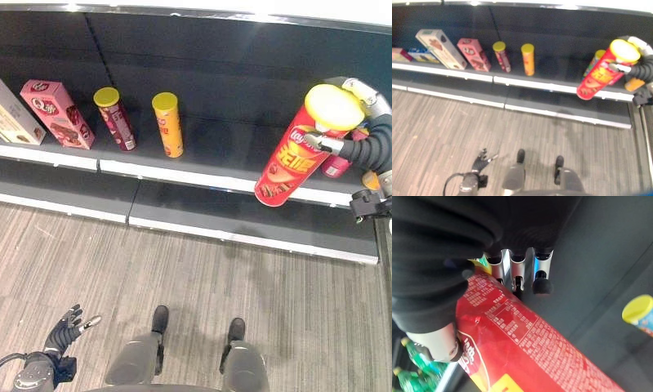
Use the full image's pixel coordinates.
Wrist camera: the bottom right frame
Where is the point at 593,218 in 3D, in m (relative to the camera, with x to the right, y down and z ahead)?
(0.232, -0.246, 0.389)

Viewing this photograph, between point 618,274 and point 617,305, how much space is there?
3.93 inches

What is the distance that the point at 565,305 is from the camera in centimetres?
49.1

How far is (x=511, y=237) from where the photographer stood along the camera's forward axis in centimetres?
7.4

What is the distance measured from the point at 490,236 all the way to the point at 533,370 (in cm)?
8.0

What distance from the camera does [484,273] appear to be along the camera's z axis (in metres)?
0.132

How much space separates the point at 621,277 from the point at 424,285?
0.508 metres

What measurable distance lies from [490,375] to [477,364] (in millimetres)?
11

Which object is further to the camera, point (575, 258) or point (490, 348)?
point (575, 258)

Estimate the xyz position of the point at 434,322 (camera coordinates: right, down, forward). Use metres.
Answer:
(-0.042, 0.011, 0.066)

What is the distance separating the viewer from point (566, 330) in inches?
20.24

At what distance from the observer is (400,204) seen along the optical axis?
0.121ft

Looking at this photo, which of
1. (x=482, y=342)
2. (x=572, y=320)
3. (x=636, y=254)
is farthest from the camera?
(x=572, y=320)

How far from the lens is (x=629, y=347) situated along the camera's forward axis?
17.31 inches

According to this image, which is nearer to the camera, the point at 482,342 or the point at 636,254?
the point at 482,342

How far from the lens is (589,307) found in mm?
459

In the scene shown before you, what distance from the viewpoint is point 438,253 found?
50 mm
